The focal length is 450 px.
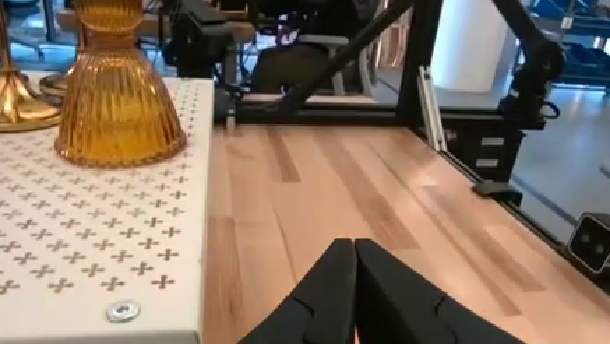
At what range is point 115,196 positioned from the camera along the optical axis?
0.745 ft

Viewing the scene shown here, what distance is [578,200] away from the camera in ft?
8.846

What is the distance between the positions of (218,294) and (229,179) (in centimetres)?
21.3

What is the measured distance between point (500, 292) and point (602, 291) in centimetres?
10.4

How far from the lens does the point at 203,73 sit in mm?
720

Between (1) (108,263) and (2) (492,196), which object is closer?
(1) (108,263)

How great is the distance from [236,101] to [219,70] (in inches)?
2.25

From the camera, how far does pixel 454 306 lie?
70mm

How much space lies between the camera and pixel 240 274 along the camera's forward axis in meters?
0.397

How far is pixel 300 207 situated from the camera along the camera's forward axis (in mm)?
516

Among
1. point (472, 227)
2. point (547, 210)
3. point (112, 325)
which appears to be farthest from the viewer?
point (547, 210)

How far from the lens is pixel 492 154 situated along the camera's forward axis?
88.9 cm

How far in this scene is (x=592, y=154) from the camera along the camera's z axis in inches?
137.81

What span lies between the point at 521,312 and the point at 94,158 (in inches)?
14.13

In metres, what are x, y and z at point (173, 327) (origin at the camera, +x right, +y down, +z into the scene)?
(-0.045, 0.053, 0.153)

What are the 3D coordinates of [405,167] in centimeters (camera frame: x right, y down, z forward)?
(14.6, -0.7, 65.7)

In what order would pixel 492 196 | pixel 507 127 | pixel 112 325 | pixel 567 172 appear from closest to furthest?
pixel 112 325, pixel 492 196, pixel 507 127, pixel 567 172

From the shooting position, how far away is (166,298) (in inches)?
6.47

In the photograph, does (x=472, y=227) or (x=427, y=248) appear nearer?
(x=427, y=248)

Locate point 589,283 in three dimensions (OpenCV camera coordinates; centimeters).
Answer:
(28.0, 10.9, 43.2)

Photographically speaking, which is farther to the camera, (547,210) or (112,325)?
(547,210)

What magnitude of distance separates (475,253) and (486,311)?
0.291ft

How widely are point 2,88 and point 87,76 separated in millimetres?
87
